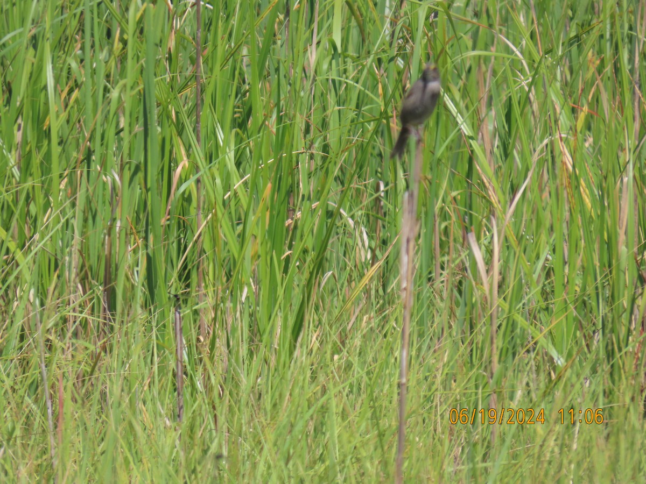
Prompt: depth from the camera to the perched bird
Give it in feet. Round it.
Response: 5

